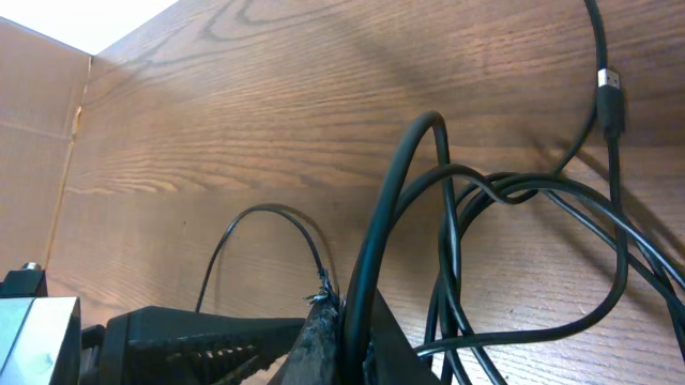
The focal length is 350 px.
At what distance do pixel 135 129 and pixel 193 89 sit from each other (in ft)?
0.596

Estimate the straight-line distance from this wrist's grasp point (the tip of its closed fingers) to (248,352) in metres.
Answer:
0.094

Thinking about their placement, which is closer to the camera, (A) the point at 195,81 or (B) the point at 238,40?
(B) the point at 238,40

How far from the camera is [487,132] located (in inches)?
10.11

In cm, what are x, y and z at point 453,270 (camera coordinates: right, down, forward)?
(4.7, 3.3, 14.4)

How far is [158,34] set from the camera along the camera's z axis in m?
0.636

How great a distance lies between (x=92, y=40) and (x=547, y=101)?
3.061 ft

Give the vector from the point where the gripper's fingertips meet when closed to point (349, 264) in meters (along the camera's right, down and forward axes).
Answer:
(0.009, 0.030, 0.212)

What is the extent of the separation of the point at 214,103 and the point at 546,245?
1.416 ft

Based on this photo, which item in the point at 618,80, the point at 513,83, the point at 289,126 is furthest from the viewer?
the point at 289,126

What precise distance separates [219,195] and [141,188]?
215 mm

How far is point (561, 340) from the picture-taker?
209mm

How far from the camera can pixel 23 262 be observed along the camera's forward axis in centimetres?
75.7

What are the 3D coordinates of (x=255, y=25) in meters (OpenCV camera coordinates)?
(-0.111, -0.219, 0.456)

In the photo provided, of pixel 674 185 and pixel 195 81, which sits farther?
pixel 195 81

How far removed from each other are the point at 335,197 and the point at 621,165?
0.700 feet

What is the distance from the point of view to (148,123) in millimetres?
595

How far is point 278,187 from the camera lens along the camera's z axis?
0.376 metres

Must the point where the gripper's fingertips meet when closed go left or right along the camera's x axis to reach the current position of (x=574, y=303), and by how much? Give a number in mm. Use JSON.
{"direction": "right", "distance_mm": 142}

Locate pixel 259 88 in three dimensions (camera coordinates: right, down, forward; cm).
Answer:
(-9.8, -12.7, 42.8)

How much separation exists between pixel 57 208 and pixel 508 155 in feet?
3.153

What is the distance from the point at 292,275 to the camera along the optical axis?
343 millimetres

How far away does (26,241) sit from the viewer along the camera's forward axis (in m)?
0.762

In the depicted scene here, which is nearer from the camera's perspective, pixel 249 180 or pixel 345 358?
pixel 345 358

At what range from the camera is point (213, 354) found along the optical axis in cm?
15.9

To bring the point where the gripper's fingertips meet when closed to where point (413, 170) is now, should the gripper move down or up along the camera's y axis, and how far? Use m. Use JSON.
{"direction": "up", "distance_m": 0.052}

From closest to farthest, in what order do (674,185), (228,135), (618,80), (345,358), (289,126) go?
(345,358) < (674,185) < (618,80) < (289,126) < (228,135)
